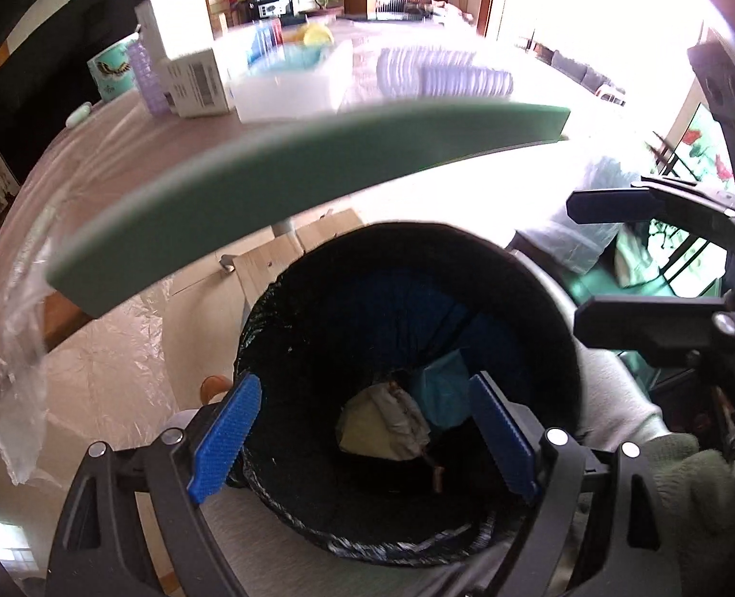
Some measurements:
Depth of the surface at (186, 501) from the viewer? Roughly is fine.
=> 4cm or so.
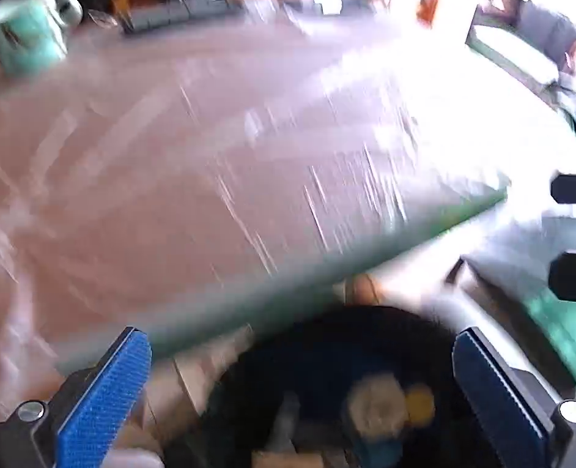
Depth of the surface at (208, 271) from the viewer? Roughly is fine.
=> 20cm or so.
